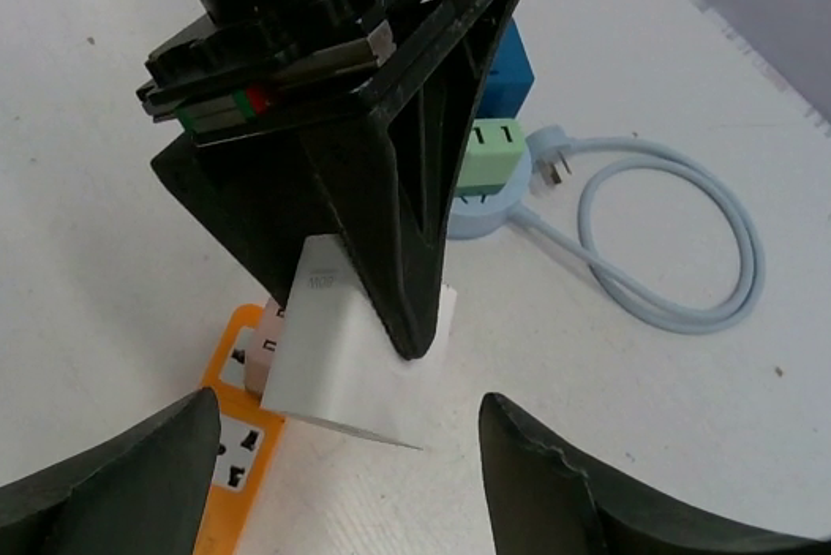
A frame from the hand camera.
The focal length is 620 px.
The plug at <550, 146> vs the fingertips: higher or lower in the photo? Higher.
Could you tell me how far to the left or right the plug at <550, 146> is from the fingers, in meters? Right by 0.126 meters.
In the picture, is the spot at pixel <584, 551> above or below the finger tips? Below.
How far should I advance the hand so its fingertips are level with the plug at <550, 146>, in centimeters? About 28.9 centimeters.
